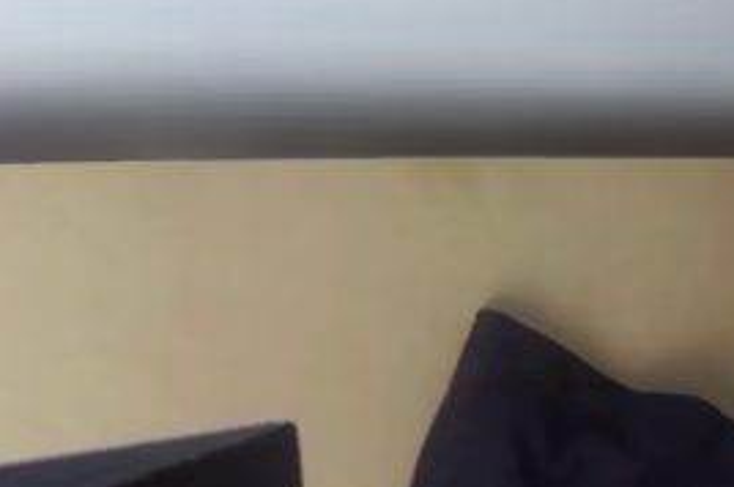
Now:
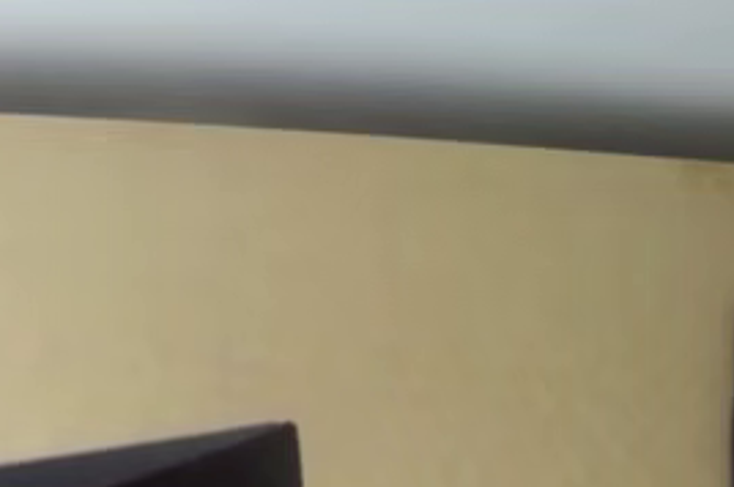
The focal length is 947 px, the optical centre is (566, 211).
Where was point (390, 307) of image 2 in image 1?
[114, 345]
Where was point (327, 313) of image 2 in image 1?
[53, 356]
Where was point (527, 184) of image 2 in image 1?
[256, 203]
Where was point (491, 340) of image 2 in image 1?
[216, 372]
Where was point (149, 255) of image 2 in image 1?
out of view
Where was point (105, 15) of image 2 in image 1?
out of view
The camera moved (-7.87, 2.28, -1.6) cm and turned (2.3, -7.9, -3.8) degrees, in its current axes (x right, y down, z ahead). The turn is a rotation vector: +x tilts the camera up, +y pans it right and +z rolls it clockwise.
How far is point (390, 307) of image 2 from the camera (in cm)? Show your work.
Match in image 1: (114, 345)
Lens distortion: too large to triangulate
Estimated depth ≈ 46.3 cm
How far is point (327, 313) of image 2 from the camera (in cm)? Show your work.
Match in image 1: (53, 356)
Lens distortion: too large to triangulate
Estimated depth ≈ 45.1 cm
